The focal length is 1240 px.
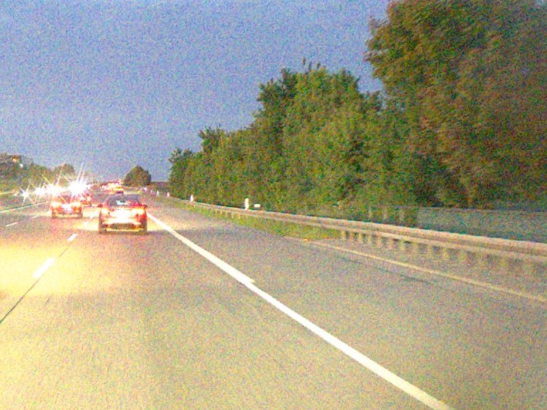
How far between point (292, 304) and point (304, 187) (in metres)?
42.9

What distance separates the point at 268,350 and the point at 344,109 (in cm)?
4958

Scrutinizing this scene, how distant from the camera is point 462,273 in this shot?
75.1 ft

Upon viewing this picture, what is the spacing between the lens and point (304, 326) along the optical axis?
1458 cm

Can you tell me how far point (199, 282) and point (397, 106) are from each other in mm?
27078

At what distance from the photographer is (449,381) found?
410 inches

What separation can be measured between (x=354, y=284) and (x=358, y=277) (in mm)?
2251

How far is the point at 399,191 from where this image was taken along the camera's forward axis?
45.5 meters

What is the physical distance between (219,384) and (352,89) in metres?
52.6

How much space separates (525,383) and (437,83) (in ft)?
102

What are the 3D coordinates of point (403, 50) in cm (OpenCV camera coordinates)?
(431, -490, 4177)

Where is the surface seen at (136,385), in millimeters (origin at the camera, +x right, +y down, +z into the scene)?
(-1100, 1383, 9926)

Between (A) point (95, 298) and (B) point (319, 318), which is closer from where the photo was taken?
(B) point (319, 318)

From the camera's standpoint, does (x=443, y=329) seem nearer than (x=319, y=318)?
Yes

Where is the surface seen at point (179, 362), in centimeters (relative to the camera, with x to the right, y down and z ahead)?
(-87, 138, 1135)

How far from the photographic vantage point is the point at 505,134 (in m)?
39.7

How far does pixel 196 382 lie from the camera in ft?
33.7

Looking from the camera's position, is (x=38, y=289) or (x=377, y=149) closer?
(x=38, y=289)

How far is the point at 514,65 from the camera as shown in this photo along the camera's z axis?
38986 mm

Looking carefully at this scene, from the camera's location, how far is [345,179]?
56401 millimetres

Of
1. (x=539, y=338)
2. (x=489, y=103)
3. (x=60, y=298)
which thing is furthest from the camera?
(x=489, y=103)

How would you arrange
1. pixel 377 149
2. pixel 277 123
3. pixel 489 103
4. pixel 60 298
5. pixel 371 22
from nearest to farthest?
1. pixel 60 298
2. pixel 489 103
3. pixel 371 22
4. pixel 377 149
5. pixel 277 123

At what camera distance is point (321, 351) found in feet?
40.6
